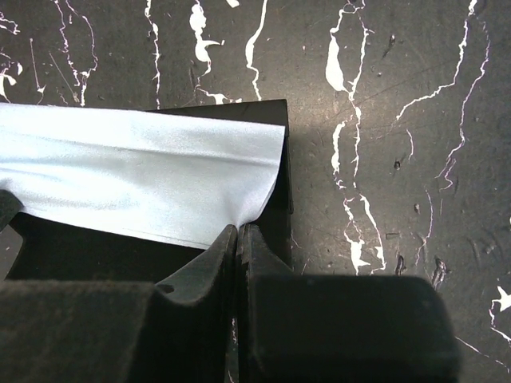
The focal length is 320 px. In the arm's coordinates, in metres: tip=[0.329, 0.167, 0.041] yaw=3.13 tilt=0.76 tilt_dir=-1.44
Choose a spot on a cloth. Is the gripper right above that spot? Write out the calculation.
Cloth: at (168, 179)
Where the gripper would land: (246, 218)
Gap right in the picture ≈ -0.034 m
Gap up in the picture ≈ 0.023 m
Picture right, in the arm's axes = (cos(yaw), sin(yaw)) = (cos(3.13), sin(3.13)) = (-1.000, 0.012)
Picture up, in the arm's axes = (-sin(yaw), cos(yaw)) = (-0.012, -1.000)
Move = gap right × picture right + gap up × picture up = -0.034 × (-1.000, 0.012) + 0.023 × (-0.012, -1.000) = (0.034, -0.023) m
New position = tip + move = (0.329, 0.167) + (0.034, -0.023) = (0.363, 0.144) m
Length of the move = √(0.034² + (-0.023)²) = 0.041 m
Lined up (within 0.02 m)? 0.041 ≥ 0.02, so no
